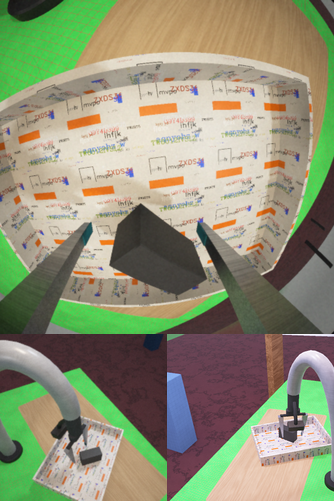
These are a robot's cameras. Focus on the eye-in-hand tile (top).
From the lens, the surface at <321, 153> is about 6 inches away.
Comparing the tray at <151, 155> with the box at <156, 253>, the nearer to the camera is the box.
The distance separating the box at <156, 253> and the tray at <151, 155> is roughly 3 inches.
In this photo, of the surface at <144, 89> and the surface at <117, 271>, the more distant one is the surface at <117, 271>.
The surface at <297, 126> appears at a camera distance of 4 inches.
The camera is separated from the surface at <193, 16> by 4 inches.
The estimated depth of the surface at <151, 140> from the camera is 5 inches.
